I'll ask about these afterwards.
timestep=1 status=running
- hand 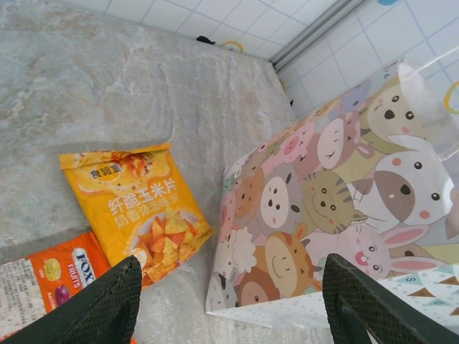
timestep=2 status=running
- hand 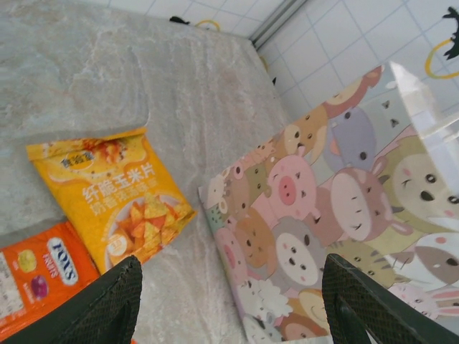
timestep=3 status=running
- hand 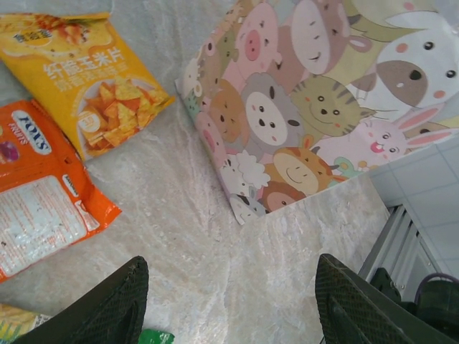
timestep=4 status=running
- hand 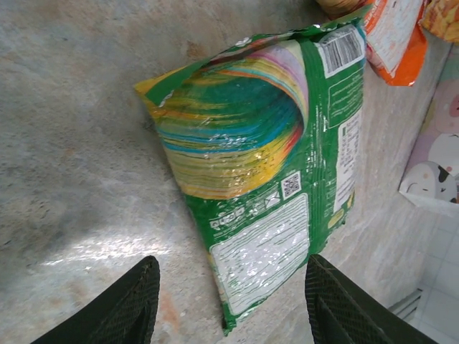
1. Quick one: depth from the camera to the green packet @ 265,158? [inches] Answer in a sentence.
The green packet @ 265,158 is at a depth of 4.7 inches.
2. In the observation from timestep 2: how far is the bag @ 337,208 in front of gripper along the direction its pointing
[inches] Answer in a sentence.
The bag @ 337,208 lies ahead of the gripper tips, along the gripper axis, by 4.3 inches.
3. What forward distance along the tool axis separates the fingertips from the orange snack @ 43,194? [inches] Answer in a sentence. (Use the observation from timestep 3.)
The gripper's remaining advance to be level with the orange snack @ 43,194 is 4.7 inches.
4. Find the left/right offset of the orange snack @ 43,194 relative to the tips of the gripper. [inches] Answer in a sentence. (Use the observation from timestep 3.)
Lining my fingers up with the orange snack @ 43,194 takes a sideways move of 5.9 inches left.
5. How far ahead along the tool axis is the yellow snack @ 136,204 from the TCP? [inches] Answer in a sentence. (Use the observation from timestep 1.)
Along the gripper's pointing direction, the yellow snack @ 136,204 lies ahead of the fingertips by 7.0 inches.
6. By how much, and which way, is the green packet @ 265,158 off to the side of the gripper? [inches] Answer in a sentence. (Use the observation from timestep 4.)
The arm's lateral step to align the jaws with the green packet @ 265,158 is 0.6 inches right.
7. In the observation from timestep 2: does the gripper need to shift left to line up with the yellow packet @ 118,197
Yep
